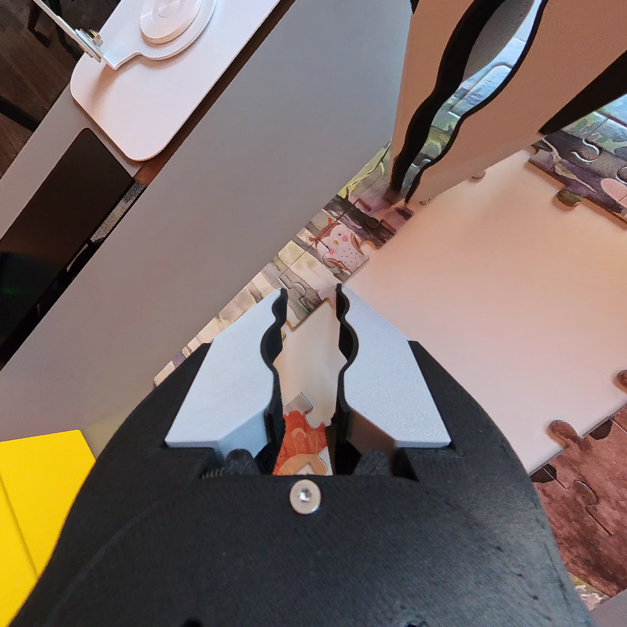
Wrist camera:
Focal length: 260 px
Input: How far off is the surface at (508, 8) from whoever took this picture, in mm? Format: JSON
Output: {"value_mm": 95}
Input: checking depth order, the surface at (82, 245) or the surface at (456, 156) nearer the camera? Format: JSON
Output: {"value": "surface at (456, 156)"}
Input: From the camera, how far is the surface at (352, 178), in mm? Format: JSON
Output: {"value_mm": 162}
Input: Estimate how far from the lens the surface at (496, 131) is. Report lengths in mm. Format: JSON
Output: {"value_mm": 94}
